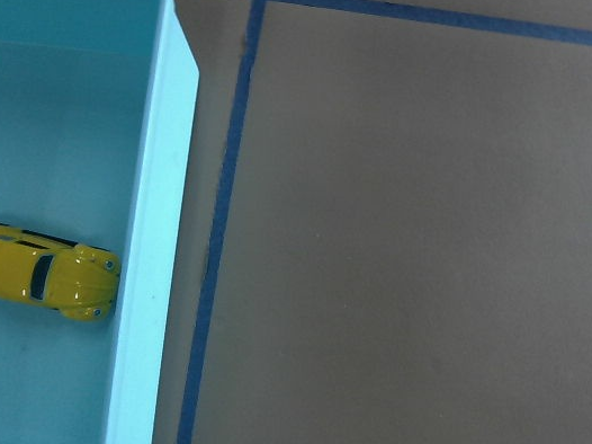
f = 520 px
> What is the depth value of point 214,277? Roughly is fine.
~36 centimeters
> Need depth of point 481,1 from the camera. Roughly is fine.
~36 centimeters
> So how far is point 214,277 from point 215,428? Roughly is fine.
~10 centimeters
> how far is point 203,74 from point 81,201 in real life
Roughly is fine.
~12 centimeters
